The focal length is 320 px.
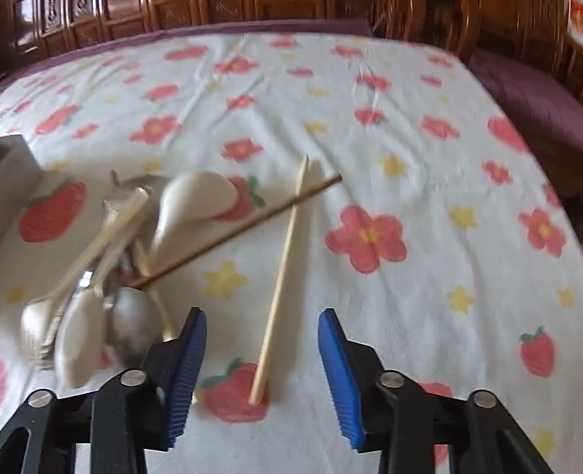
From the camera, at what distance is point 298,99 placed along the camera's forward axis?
33.8 centimetres

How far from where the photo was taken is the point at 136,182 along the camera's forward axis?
247 mm

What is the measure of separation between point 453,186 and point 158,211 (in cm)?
23.8

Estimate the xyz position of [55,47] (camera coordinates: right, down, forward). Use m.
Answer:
(-1.151, -0.964, 1.067)

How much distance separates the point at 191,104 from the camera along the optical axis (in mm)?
337

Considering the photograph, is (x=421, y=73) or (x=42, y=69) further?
(x=42, y=69)

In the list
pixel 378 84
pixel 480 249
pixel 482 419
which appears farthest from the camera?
pixel 378 84

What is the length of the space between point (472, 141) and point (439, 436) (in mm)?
315

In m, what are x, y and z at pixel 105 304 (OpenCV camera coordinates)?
(-0.104, 0.038, 0.158)

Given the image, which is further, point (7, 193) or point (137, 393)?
point (7, 193)

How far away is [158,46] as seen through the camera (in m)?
0.52

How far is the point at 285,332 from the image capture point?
6.77 inches

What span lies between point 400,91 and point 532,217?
0.739 ft

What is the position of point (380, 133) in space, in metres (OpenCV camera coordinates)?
(0.088, -0.100, 0.294)

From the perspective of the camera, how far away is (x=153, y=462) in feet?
0.40

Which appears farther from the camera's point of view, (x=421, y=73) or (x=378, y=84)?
(x=421, y=73)

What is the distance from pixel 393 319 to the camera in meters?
0.18

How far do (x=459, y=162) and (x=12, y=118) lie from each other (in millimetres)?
692

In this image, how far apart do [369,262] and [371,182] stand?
78mm

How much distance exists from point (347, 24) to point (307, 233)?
101.0 centimetres

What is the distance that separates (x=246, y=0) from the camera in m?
0.95

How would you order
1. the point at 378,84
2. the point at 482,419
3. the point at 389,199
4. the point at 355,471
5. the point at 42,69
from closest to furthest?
1. the point at 482,419
2. the point at 355,471
3. the point at 389,199
4. the point at 378,84
5. the point at 42,69

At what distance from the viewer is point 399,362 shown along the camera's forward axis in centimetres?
15.9
